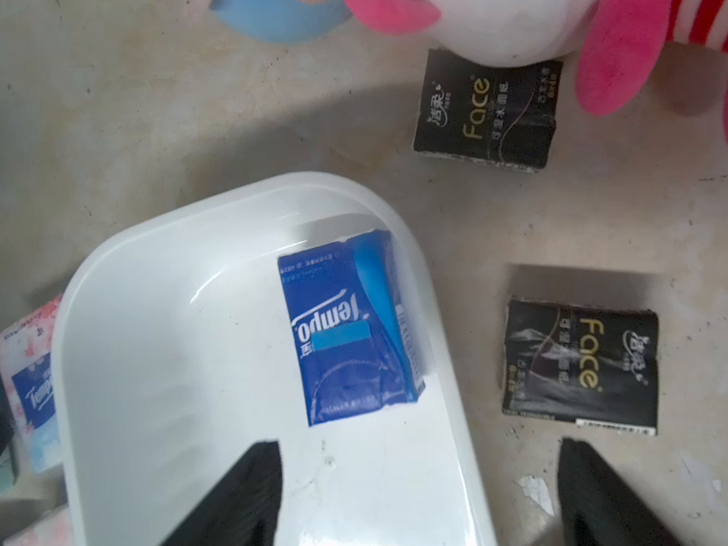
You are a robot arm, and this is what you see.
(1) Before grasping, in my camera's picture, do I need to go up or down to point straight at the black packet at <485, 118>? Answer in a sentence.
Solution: In the wrist camera image, pointing straight at the black packet at <485, 118> requires the gripper to move up.
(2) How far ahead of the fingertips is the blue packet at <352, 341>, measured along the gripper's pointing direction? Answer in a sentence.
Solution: The axial distance from the jaws to the blue packet at <352, 341> is 79 millimetres.
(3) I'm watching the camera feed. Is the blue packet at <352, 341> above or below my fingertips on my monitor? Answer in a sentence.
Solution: In the photo, the blue packet at <352, 341> is above the fingertips.
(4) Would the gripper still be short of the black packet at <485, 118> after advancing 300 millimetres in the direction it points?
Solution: no
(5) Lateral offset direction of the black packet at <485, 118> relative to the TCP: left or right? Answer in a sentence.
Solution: To grasp the black packet at <485, 118>, the jaws have to slide right.
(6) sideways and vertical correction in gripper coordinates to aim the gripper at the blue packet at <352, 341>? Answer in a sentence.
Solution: The in-plane displacement from the gripper axis to the blue packet at <352, 341> amounts to 22 millimetres to the left and 33 millimetres down.
